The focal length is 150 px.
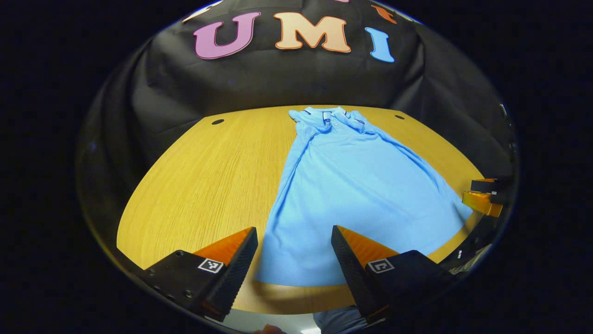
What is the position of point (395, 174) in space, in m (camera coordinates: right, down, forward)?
(0.190, 0.013, 0.239)

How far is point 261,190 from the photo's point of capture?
225 mm

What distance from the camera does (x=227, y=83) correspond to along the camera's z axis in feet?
1.614

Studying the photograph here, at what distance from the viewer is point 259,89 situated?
1.796ft

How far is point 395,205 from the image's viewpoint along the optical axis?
0.185 meters

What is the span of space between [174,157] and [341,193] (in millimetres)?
434

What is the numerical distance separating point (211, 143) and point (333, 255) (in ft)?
1.343

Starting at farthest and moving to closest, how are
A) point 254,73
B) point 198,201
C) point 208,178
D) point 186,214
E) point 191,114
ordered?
1. point 191,114
2. point 254,73
3. point 208,178
4. point 198,201
5. point 186,214

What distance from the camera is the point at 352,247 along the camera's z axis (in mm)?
100

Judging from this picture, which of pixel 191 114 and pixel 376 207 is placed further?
pixel 191 114

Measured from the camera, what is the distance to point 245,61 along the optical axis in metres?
0.433

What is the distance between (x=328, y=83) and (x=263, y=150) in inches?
20.22

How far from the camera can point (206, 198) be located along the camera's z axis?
0.685 feet

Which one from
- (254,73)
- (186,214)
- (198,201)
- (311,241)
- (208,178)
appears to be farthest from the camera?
(254,73)

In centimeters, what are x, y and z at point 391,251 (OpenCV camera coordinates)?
(7.5, 7.4, 8.2)

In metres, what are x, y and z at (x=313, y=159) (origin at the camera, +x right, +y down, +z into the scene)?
(0.033, -0.020, 0.281)

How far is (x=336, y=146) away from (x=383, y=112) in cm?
51.0

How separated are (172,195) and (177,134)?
1.855 feet

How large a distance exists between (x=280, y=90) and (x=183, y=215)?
0.625 metres

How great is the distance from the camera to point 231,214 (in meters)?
0.189

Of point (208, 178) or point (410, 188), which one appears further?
point (208, 178)

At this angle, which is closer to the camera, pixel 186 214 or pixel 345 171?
pixel 186 214

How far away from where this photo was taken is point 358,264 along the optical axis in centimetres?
7.4
